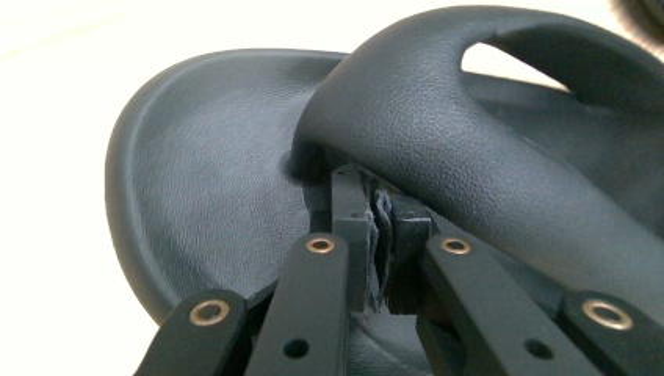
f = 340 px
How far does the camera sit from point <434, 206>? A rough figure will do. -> 8 centimeters
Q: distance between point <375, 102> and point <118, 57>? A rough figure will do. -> 10 centimeters
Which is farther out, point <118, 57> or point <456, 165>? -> Point <118, 57>
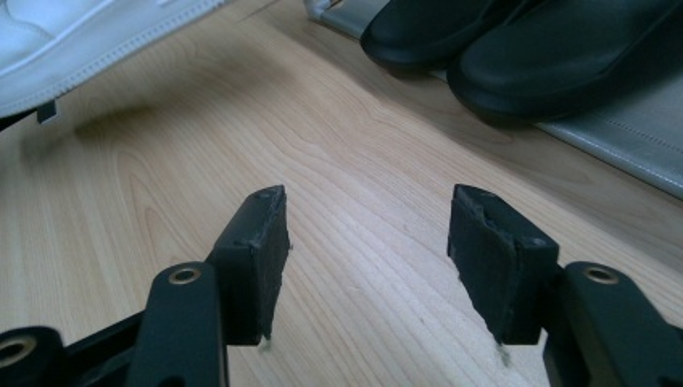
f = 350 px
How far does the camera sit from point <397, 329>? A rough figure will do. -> 18 centimeters
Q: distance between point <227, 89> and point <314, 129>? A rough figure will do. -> 12 centimeters
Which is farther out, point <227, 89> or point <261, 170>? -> Point <227, 89>
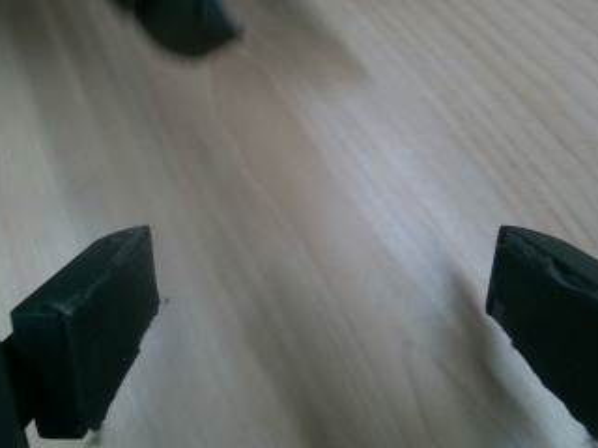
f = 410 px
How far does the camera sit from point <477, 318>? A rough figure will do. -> 11 centimeters
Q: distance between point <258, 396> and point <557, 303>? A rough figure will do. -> 8 centimeters
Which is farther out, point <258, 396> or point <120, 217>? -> Point <120, 217>
